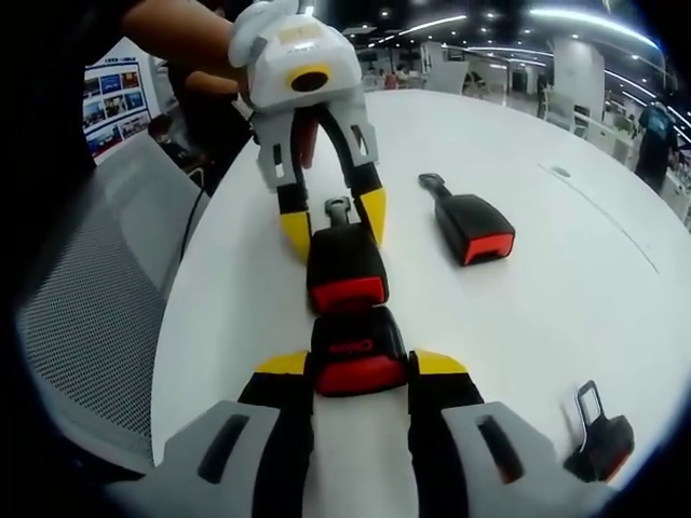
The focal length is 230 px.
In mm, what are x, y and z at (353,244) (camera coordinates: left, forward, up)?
(-1, 164, 9)

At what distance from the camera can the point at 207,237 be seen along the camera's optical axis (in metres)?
0.26

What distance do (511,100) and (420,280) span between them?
16.697ft

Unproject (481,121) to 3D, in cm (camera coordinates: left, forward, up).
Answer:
(-39.2, 52.6, 41.1)

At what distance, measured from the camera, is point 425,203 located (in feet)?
0.77

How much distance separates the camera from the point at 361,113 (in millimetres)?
159

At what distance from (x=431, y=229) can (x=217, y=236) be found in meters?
0.25

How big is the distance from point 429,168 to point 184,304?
1.145ft

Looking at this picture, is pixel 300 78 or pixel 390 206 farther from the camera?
pixel 390 206

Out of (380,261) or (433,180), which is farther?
(433,180)

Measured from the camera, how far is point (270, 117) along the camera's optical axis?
0.14m

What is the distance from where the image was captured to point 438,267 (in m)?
0.17

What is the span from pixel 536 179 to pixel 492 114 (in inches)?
24.00

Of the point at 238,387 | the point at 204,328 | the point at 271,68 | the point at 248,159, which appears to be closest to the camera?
the point at 271,68

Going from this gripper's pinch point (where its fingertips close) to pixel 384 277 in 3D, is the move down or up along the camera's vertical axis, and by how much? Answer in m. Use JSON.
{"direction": "up", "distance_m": 0.048}

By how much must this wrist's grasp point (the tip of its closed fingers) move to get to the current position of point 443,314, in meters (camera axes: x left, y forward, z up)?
(-0.056, 0.014, 0.023)

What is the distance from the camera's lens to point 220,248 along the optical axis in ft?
0.78

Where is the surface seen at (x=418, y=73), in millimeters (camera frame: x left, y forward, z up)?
(-1351, 3427, 3735)

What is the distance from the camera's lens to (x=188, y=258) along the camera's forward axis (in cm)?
23.8

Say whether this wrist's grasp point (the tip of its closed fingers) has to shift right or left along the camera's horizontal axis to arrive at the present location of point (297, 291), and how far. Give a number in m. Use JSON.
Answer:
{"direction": "left", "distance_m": 0.047}

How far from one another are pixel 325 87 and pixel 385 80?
5.00m

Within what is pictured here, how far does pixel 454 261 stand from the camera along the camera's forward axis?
6.71 inches

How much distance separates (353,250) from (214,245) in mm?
192

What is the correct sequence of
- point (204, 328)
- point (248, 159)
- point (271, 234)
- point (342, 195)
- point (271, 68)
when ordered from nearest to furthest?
1. point (271, 68)
2. point (204, 328)
3. point (271, 234)
4. point (342, 195)
5. point (248, 159)

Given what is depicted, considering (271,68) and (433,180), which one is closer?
(271,68)

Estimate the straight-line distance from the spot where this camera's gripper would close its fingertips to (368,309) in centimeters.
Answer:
3.2

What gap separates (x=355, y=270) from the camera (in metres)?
0.14
